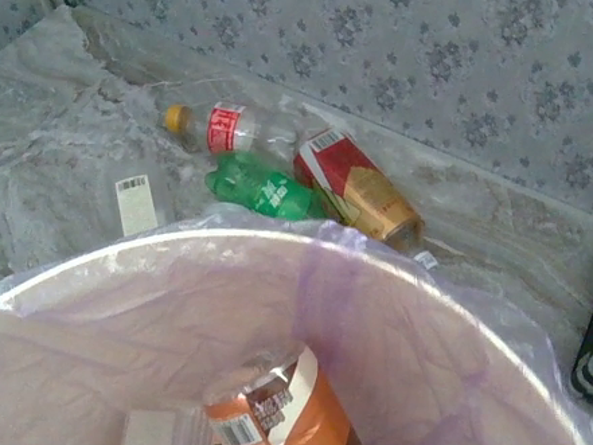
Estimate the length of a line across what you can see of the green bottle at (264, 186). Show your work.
True span ≈ 11.9 cm
Edge pixels: (217, 170), (323, 207)
Apparent span = √((323 - 217)² + (207 - 170)²) = 112 px
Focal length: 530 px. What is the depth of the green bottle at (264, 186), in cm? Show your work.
Distance = focal length × true span / apparent span = 530 × 11.9 / 112 = 56.3 cm
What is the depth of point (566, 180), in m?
0.565
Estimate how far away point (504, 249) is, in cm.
54.4
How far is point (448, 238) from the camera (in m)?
0.553
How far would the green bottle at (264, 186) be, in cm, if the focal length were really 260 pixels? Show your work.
Distance = focal length × true span / apparent span = 260 × 11.9 / 112 = 27.6 cm
